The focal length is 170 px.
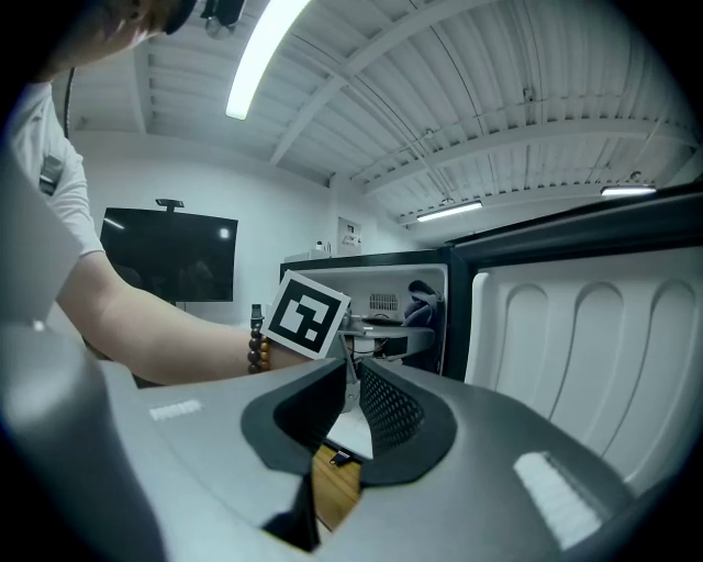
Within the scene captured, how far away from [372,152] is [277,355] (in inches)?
100.41

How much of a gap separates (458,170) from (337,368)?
3055 mm

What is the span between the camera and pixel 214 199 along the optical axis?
1.389 metres

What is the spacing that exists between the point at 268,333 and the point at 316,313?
50 millimetres

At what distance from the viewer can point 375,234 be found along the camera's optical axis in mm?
2967

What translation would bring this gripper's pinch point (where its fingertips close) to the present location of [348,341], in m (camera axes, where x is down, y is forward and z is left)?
(0.009, 0.047, -0.001)

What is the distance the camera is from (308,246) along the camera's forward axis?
218.4 centimetres

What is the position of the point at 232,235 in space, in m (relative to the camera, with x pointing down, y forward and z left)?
(-0.376, 1.255, 1.092)

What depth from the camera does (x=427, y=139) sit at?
62.93 inches

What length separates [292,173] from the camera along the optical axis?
2.055 m

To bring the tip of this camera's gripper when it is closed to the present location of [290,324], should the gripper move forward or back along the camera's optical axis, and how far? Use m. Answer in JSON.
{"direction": "forward", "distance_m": 0.034}

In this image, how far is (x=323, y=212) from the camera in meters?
2.378

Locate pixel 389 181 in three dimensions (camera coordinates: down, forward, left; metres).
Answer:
(-1.521, 2.386, -0.537)

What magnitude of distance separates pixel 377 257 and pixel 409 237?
431.0 cm

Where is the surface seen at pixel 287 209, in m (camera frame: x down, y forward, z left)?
(-0.901, 1.998, 0.893)

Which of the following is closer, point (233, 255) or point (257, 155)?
point (233, 255)

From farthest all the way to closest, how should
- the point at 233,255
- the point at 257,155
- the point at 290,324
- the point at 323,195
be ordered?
the point at 323,195, the point at 257,155, the point at 233,255, the point at 290,324

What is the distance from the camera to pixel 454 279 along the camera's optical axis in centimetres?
16.7

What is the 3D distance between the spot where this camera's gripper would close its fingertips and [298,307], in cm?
6.3

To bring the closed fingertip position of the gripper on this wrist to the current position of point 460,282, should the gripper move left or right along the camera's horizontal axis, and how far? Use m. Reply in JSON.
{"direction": "right", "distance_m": 0.118}

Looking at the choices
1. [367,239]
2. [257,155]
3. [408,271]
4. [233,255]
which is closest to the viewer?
[408,271]

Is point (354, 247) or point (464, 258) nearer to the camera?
point (464, 258)

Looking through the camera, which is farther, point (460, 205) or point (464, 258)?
point (460, 205)

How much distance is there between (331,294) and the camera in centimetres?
14.8

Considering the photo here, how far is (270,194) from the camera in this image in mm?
1844

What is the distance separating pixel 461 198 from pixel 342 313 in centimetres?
379.3

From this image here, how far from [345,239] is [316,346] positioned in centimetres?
241.2
